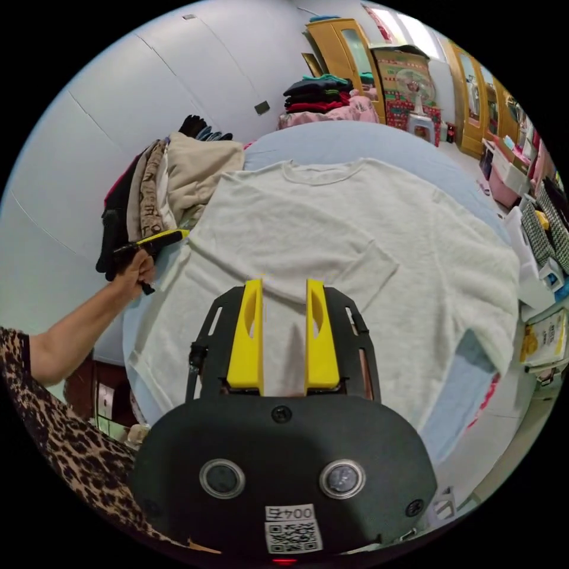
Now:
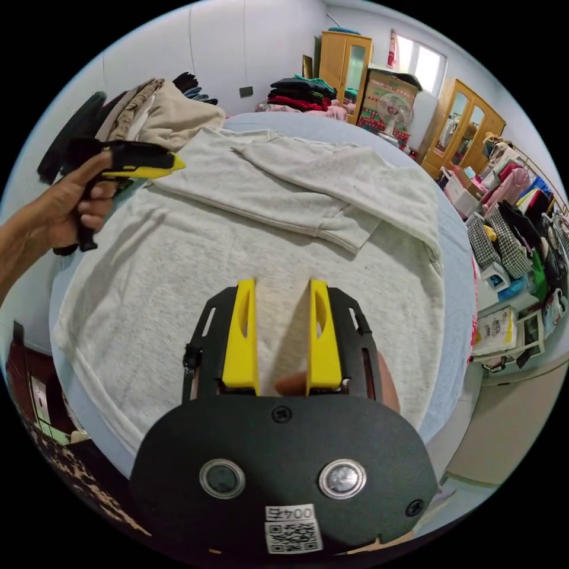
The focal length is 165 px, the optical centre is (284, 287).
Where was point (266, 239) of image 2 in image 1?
[276, 308]
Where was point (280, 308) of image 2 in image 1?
[281, 370]
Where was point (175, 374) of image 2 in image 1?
hidden
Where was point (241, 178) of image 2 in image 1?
[258, 237]
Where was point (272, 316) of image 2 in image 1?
[276, 375]
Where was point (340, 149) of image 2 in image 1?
[356, 169]
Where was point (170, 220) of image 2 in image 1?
[208, 283]
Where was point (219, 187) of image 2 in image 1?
[240, 250]
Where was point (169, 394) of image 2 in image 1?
hidden
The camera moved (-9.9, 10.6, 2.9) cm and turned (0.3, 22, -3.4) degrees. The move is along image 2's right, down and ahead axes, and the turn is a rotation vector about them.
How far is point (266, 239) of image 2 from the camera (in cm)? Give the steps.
Match in image 1: (276, 308)
Lens distortion: small
Corrected for the turn = (276, 308) rotated by (-0.3, -22, 3.4) degrees = (206, 308)
Parallax in y = 308 − 239 = 69 px
Pixels from centre = 308 − 287 = 21 px
Depth = (focal length × move down − pixels from centre × move ahead) ÷ parallax = (165 × 10.6 − 21 × 2.9) ÷ 69 = (1749 − 60.9) ÷ 69 = 1688.1 ÷ 69 = 24.5 cm
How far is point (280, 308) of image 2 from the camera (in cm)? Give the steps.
Match in image 1: (281, 370)
Lens distortion: small
Corrected for the turn = (281, 370) rotated by (-0.3, -22, 3.4) degrees = (208, 377)
Parallax in x = 208 − 280 = -72 px
Pixels from centre = 208 − 284 = -76 px
Depth = (focal length × move right − pixels from centre × move ahead) ÷ parallax = (165 × (-9.9) − (-76) × 2.9) ÷ (-72) = (-1633.5 − (-220.4)) ÷ (-72) = -1413.1 ÷ (-72) = 19.6 cm
